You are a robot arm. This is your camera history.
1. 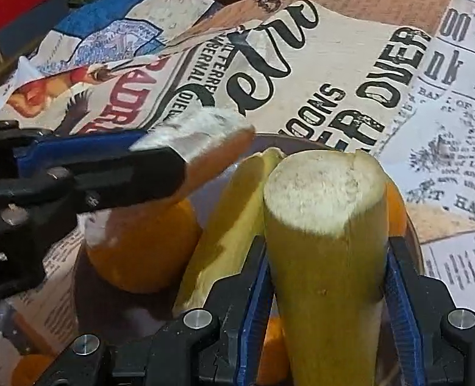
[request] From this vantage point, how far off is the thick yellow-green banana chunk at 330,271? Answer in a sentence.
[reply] The thick yellow-green banana chunk at 330,271 sits about 9.0 centimetres away.
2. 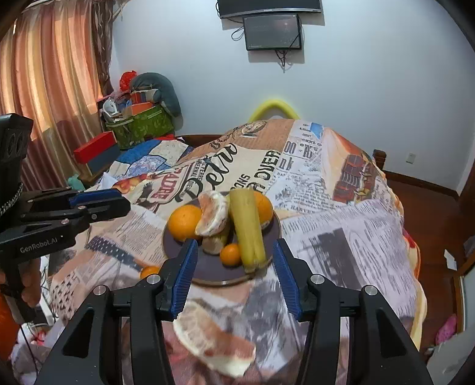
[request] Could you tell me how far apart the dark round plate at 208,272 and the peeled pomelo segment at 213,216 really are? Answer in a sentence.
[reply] The distance is about 8.2 centimetres.
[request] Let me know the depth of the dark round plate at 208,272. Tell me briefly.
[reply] Roughly 25.1 centimetres.
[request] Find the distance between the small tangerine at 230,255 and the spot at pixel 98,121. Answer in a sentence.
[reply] The distance is about 197.2 centimetres.
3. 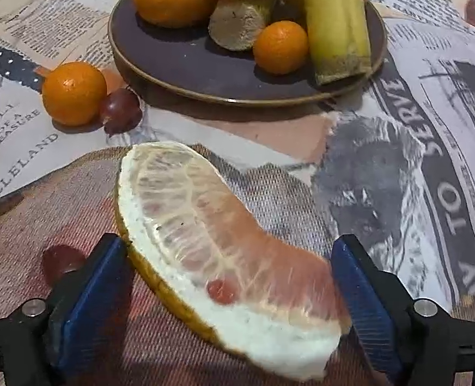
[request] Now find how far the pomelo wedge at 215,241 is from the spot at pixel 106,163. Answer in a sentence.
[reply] The distance is about 7.3 centimetres.
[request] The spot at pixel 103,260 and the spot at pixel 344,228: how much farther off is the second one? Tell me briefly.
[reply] Estimated 4.5 centimetres.
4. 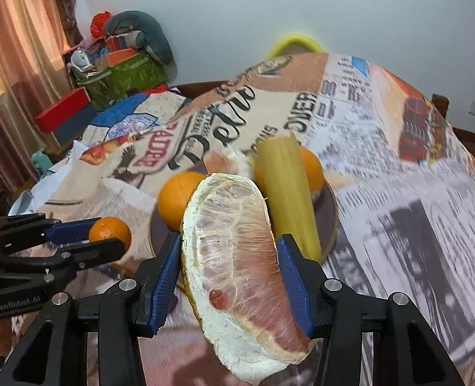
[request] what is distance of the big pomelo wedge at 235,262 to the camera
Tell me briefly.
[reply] 10.7 centimetres, roughly.
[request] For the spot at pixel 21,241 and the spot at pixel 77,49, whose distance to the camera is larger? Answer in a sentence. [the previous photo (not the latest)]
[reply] The spot at pixel 77,49 is the farther one.
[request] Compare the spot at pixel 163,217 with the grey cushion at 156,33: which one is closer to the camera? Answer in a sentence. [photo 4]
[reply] That's the spot at pixel 163,217.
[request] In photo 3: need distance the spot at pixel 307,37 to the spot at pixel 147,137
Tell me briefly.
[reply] About 10.2 centimetres apart.
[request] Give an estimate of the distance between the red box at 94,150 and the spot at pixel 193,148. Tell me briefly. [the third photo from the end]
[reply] About 63.1 centimetres.
